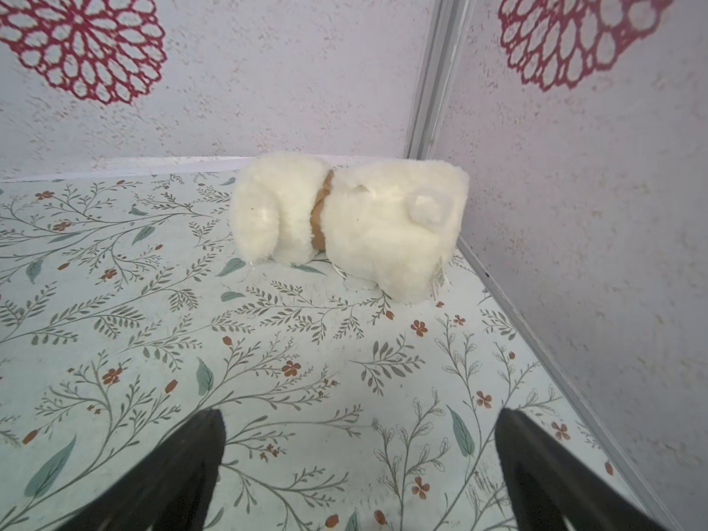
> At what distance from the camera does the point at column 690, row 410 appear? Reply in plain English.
Somewhere near 22.4 centimetres.
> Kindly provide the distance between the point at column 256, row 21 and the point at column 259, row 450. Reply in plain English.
Roughly 45.7 centimetres.
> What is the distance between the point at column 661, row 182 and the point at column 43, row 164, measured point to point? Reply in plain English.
That's roughly 71.2 centimetres.
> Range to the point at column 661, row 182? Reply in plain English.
Close to 22.7 centimetres.
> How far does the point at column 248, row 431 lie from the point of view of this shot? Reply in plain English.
I'd estimate 22.5 centimetres.
